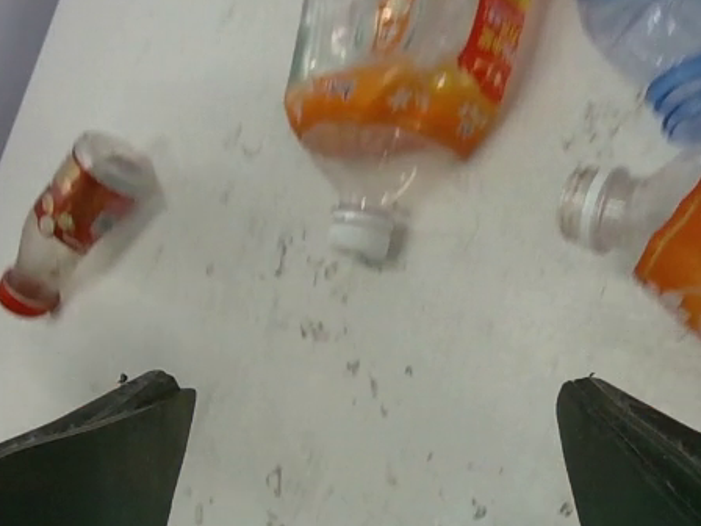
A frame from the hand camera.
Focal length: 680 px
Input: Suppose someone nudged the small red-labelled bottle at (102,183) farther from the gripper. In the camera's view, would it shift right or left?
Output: left
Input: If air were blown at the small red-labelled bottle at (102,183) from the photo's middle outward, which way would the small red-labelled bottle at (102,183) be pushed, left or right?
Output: left
